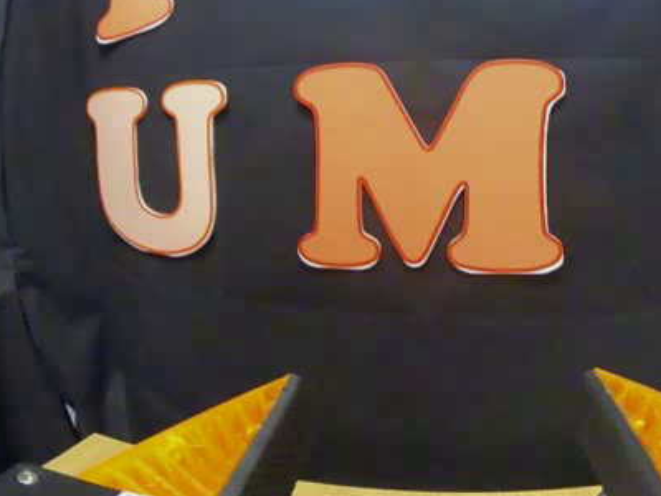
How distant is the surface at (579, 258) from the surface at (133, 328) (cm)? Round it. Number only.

77

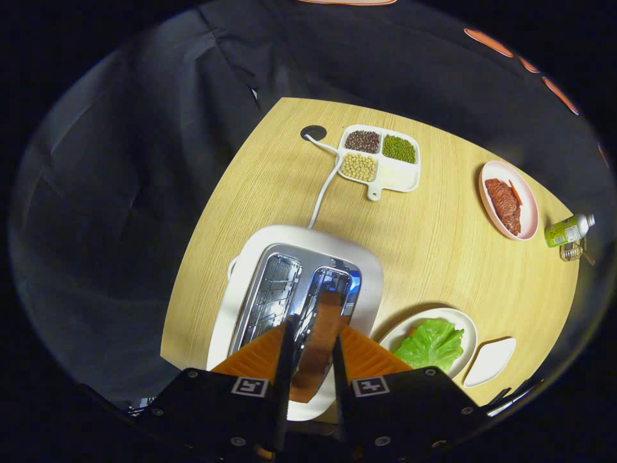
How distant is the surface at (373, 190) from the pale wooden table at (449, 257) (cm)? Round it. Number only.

19

